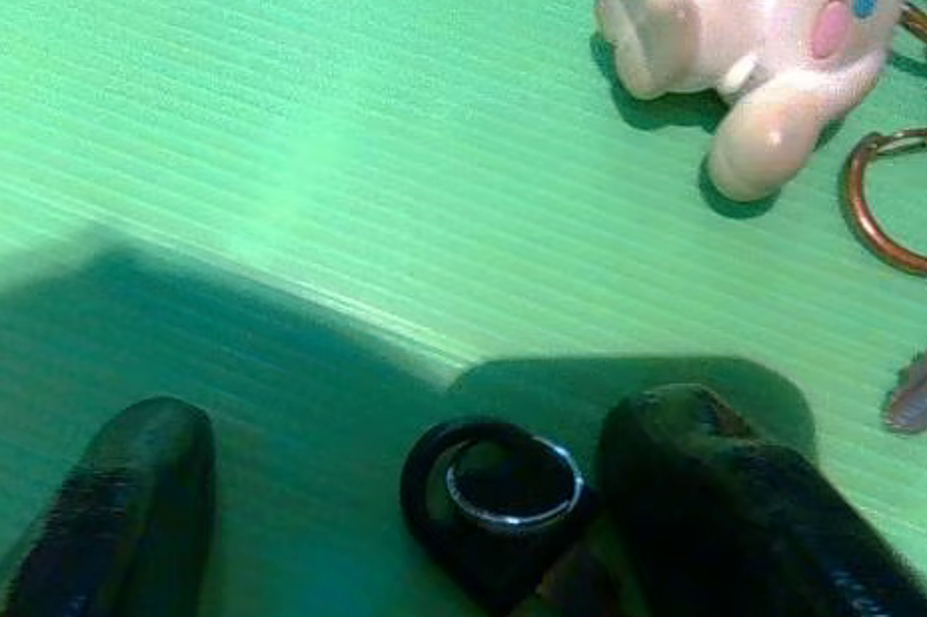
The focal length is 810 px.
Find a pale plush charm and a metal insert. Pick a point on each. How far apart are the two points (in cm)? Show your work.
Pale plush charm: at (752, 22), depth ≈ 10.0 cm
Metal insert: at (496, 488), depth ≈ 10.1 cm
Gap in the image plane ≈ 6.6 cm
Depth gap = 10.1 - 10.0 = 0.1 cm
Total distance = √(gap in the image plane² + depth gap²) = √(6.6² + 0.1²) = 6.6 cm
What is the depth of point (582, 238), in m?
0.11
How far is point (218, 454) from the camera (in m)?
0.11
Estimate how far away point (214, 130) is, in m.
0.12
